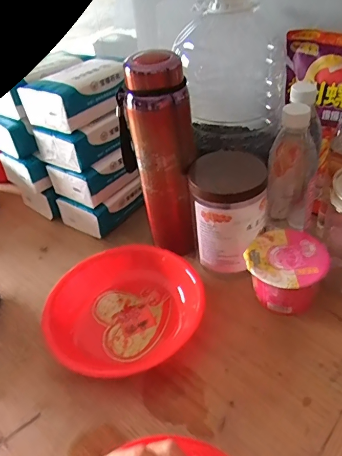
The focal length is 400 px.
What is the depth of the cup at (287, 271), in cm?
51.4
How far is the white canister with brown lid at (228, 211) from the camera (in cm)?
53.8
